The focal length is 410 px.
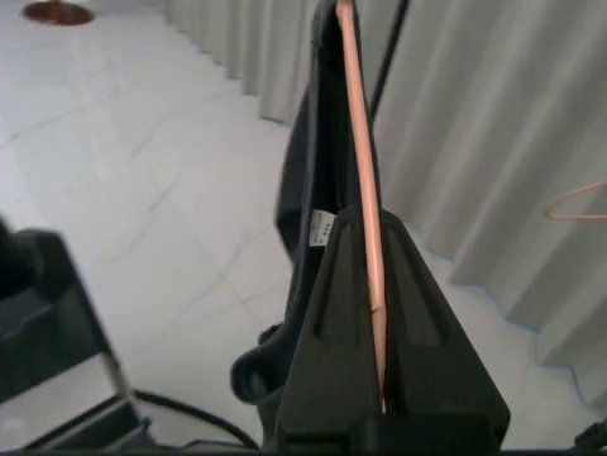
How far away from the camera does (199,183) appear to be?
1782mm

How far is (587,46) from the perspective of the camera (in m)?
1.00

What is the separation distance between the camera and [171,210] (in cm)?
165.0

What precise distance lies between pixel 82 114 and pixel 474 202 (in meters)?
1.85

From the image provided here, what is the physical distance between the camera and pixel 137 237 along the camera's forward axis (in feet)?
5.03

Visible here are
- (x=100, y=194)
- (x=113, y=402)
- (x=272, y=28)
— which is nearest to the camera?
(x=113, y=402)

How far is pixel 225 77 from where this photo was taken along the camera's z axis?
2.46m

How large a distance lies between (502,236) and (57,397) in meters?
1.36

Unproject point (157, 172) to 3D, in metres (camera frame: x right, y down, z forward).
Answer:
(-0.622, -0.237, 1.797)

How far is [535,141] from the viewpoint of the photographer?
1.18m

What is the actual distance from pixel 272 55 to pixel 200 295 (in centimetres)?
129.9

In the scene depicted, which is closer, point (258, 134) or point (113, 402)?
point (113, 402)

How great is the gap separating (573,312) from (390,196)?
2.614 ft

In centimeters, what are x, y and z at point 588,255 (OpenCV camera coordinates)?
(86.0, 8.2, 116.8)

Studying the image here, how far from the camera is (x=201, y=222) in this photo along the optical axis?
1623mm

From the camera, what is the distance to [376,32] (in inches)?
61.09

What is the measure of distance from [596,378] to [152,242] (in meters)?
1.57

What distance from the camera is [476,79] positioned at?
1307 millimetres

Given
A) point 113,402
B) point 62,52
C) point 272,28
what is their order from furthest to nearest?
point 62,52 → point 272,28 → point 113,402

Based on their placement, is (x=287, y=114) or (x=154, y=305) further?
(x=287, y=114)

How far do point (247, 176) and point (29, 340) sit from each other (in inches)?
56.97

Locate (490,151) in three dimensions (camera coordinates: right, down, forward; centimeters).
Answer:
(62.6, -25.7, 133.0)

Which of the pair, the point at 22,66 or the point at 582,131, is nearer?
the point at 582,131
